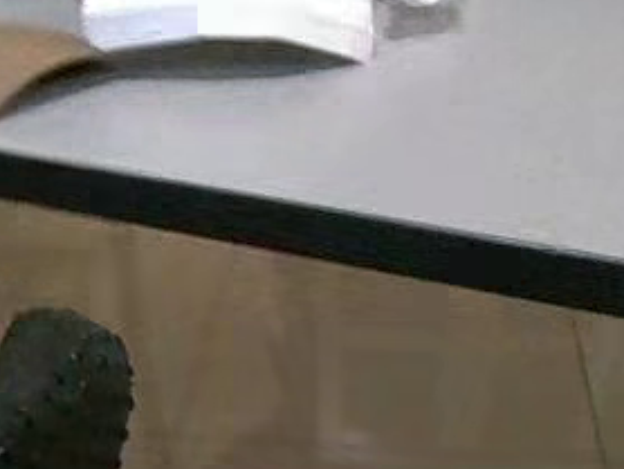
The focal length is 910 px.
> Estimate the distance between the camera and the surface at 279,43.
32.2 cm.
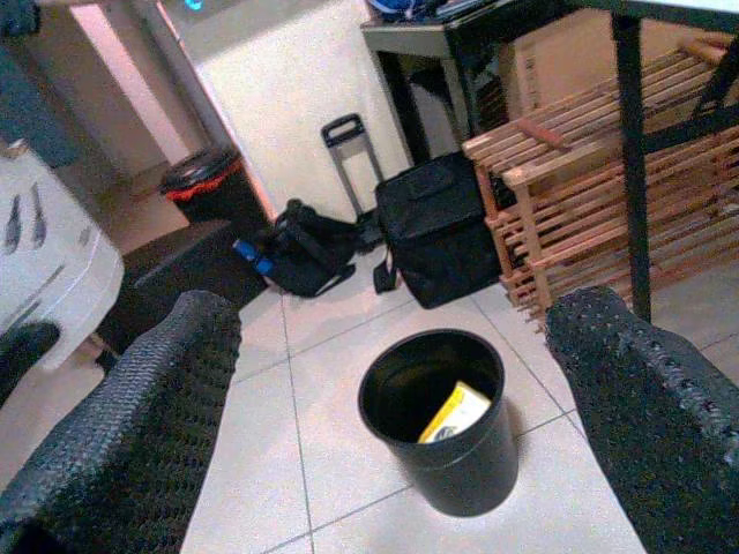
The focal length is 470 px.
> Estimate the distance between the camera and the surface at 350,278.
153.4 cm.
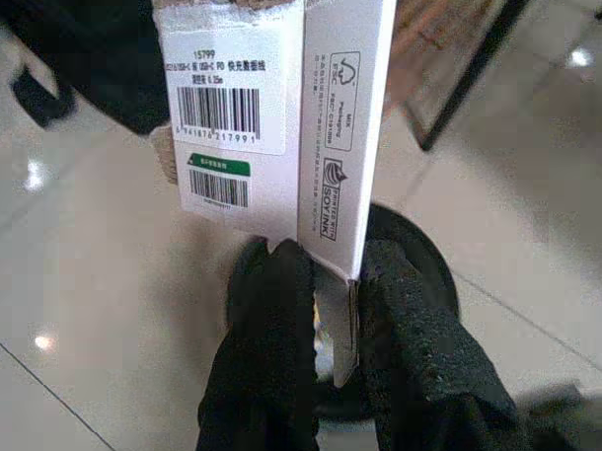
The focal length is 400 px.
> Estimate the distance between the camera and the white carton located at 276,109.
9.5 cm.
